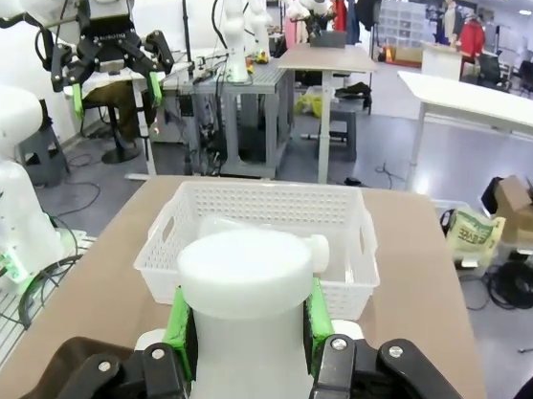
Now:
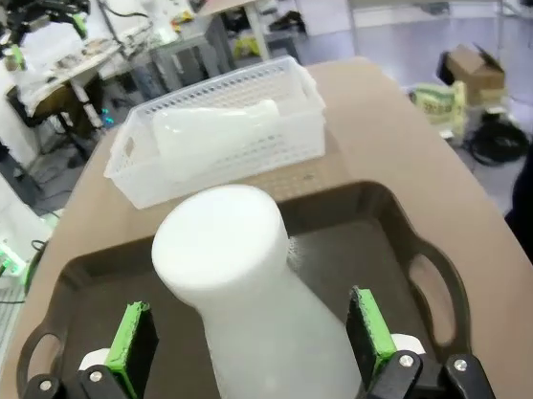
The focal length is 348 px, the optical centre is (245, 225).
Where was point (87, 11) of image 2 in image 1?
[168, 75]
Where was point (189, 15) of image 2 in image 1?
[266, 58]
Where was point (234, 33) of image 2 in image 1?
[302, 85]
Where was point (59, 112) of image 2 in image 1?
[111, 106]
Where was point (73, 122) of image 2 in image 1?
[121, 119]
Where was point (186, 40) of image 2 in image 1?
[255, 85]
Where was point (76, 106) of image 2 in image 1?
[129, 107]
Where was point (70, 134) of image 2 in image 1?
[114, 129]
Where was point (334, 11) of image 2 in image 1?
[401, 95]
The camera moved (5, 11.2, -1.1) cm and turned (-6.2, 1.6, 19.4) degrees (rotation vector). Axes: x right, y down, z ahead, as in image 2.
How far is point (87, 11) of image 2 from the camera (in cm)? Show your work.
In image 1: (168, 75)
Lens distortion: too large to triangulate
Depth by eye ≈ 37.2 cm
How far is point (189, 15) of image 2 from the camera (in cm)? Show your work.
In image 1: (266, 58)
Lens distortion: too large to triangulate
Depth by eye ≈ 249.0 cm
